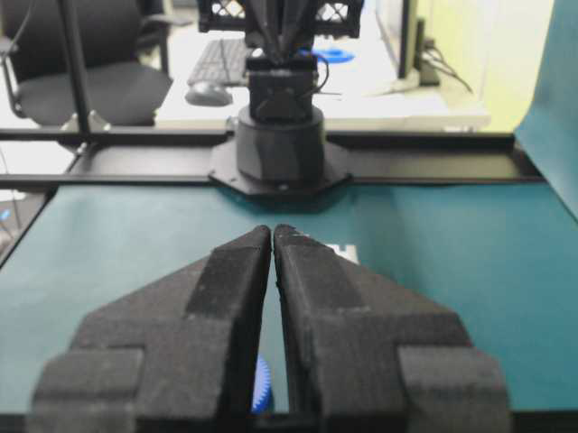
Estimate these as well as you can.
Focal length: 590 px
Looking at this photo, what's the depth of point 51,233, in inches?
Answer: I'd say 28.1 inches.
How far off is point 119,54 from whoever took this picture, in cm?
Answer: Its depth is about 207.9 centimetres.
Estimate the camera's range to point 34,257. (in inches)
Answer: 26.3 inches, roughly.
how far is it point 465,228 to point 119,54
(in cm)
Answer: The distance is about 169.0 centimetres.
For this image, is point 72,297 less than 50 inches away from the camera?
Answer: Yep
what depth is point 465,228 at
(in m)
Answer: Point 465,228 sits about 0.727 metres away.
